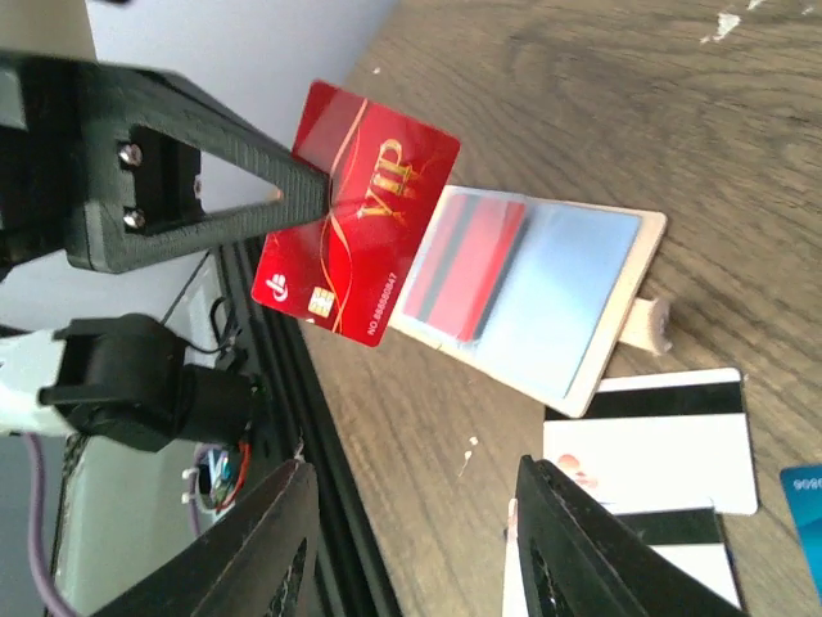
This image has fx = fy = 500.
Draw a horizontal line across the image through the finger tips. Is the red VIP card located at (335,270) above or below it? above
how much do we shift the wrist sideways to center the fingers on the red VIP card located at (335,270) 29 millimeters left
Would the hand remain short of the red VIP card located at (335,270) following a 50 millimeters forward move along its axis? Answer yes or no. yes
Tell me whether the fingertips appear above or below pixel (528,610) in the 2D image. above
